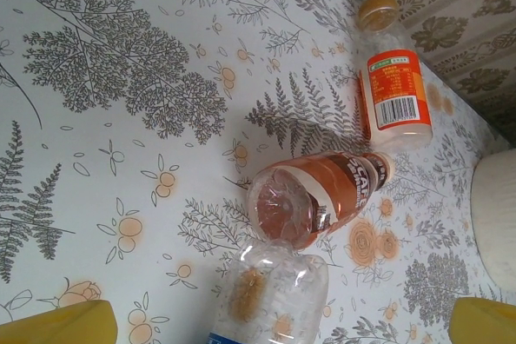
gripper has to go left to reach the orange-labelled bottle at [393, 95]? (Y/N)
N
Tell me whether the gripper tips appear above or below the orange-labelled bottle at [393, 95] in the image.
Below
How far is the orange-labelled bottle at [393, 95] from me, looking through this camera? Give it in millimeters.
Roughly 310 millimeters
